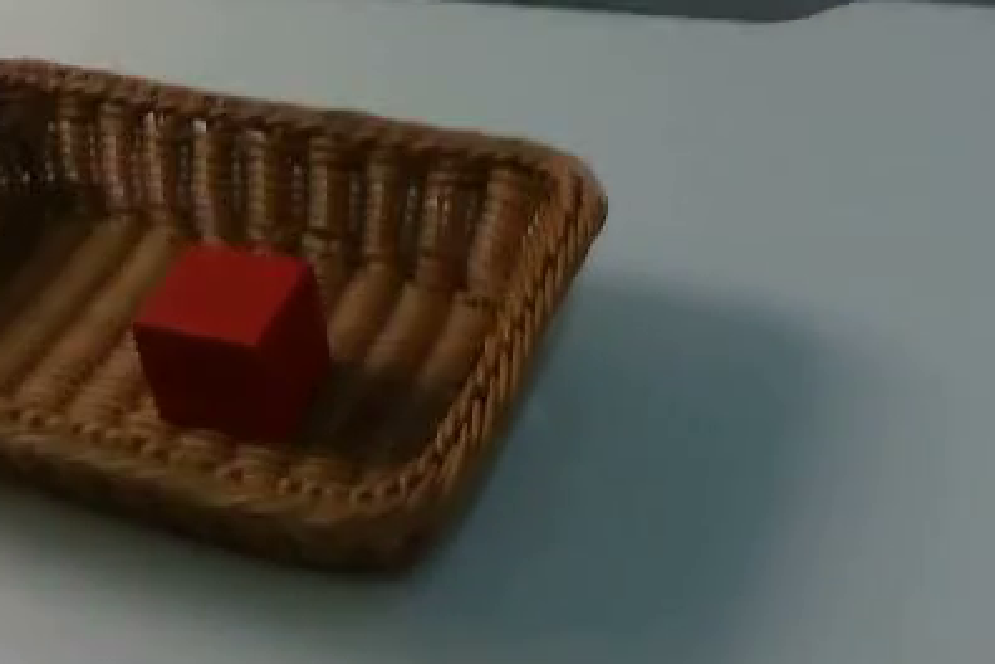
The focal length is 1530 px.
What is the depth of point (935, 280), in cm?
60.1
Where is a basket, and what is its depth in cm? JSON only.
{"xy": [101, 453], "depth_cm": 48.9}
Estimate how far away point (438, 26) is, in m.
0.78
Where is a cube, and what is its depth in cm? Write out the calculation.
Location: (229, 330)
Opposite edges: (213, 432), (250, 249)
Size in the image = √((250 − 213)² + (432 − 249)²) = 187 px
Real size ≈ 6.8 cm
Depth = focal length × real size ÷ size in the image = 1530 × 6.8 ÷ 187 = 55.6 cm
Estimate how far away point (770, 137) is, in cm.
68.0
